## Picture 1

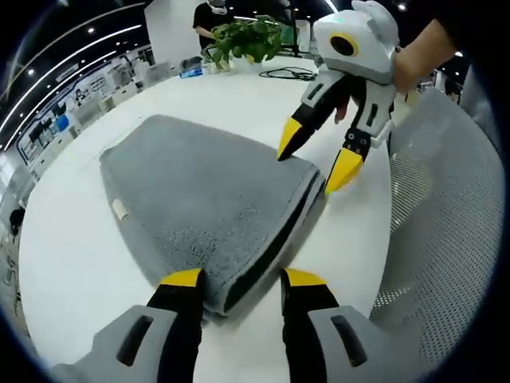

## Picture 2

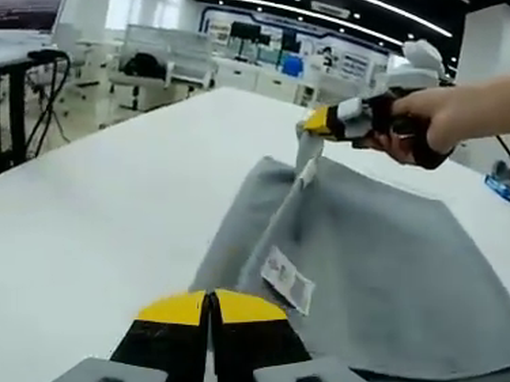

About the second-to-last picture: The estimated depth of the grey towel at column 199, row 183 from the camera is 178 mm.
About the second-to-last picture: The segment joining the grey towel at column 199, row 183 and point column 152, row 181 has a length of 72 mm.
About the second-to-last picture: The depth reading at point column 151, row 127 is 289 mm.
